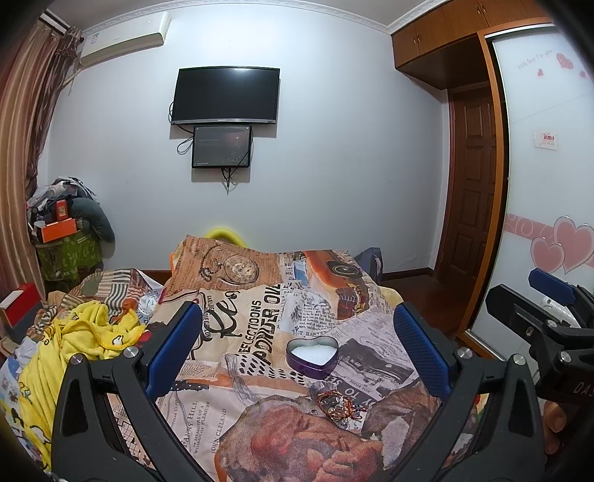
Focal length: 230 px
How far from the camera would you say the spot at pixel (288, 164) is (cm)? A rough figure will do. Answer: 155 cm
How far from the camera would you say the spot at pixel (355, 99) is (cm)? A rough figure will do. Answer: 152 cm
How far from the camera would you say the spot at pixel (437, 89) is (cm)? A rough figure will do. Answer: 165 cm
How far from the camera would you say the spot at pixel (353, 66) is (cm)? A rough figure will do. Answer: 143 cm
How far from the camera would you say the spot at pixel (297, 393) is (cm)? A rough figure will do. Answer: 28 cm
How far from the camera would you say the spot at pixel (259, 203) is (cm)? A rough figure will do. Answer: 157 cm
